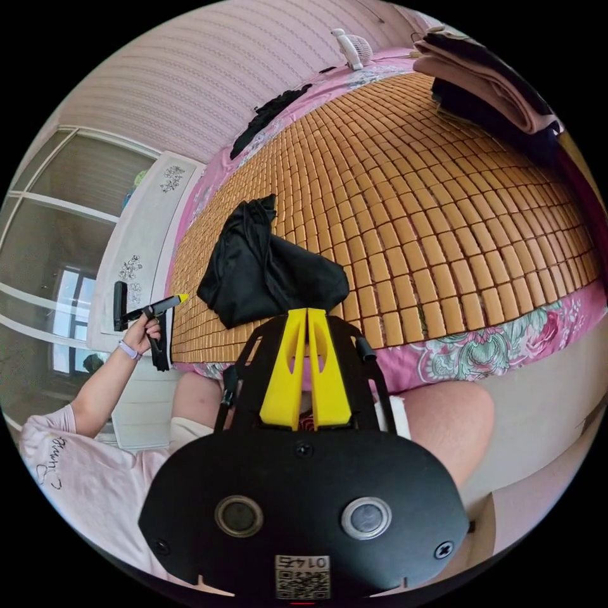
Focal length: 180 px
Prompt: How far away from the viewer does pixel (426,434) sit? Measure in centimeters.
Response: The camera is 13.6 centimeters from pixel (426,434).

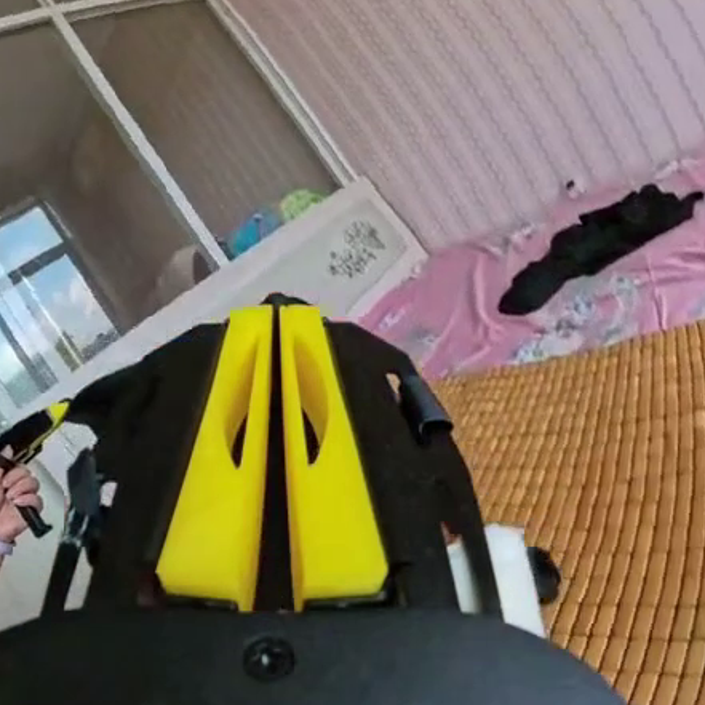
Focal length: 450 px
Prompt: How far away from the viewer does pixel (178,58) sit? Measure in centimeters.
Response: The camera is 187.2 centimeters from pixel (178,58).

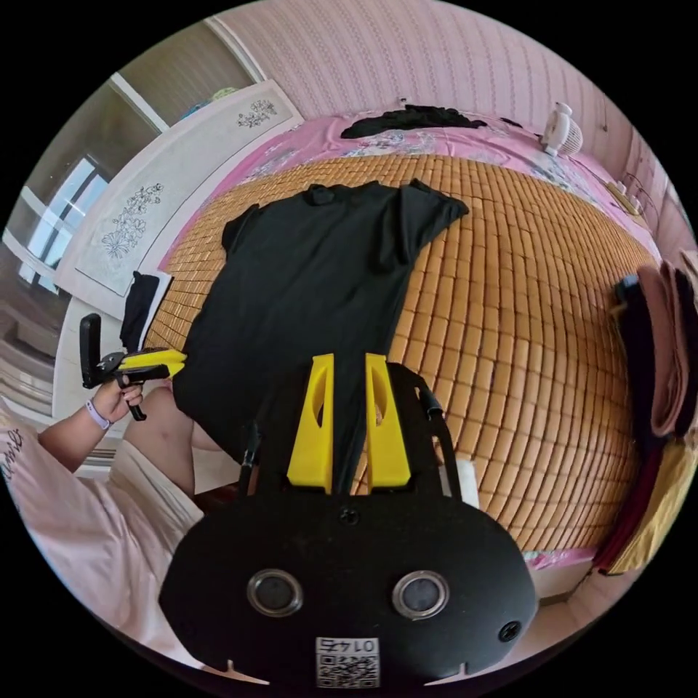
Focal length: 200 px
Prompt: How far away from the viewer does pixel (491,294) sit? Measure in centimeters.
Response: The camera is 26.6 centimeters from pixel (491,294).

